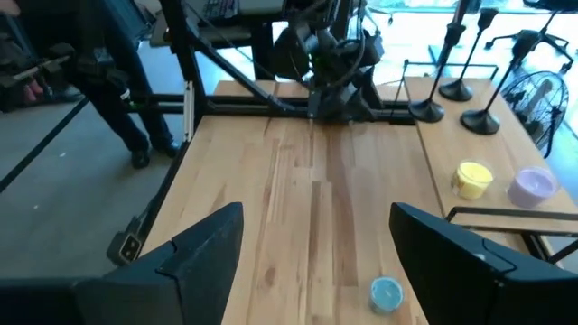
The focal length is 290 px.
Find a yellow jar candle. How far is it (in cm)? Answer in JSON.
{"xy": [472, 179], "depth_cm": 43.0}
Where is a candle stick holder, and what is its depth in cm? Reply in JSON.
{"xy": [480, 122], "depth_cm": 54.5}
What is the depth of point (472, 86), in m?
0.652
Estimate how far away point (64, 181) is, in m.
1.783
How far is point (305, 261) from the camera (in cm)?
53.5
